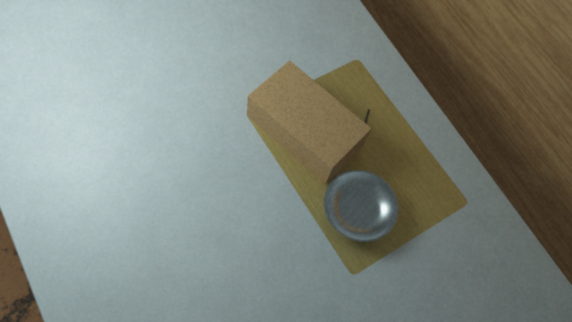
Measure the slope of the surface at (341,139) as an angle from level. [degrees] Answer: ~0 deg
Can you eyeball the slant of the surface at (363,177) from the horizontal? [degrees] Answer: ~51 deg
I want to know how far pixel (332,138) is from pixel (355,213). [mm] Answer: ~131 mm
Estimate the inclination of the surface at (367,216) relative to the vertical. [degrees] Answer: ~90 deg
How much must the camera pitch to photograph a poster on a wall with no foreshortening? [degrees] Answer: ~65 deg
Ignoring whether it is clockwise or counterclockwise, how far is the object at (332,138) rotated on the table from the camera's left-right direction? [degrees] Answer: ~43 deg
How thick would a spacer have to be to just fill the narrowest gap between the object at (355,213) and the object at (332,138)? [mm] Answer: ~8 mm
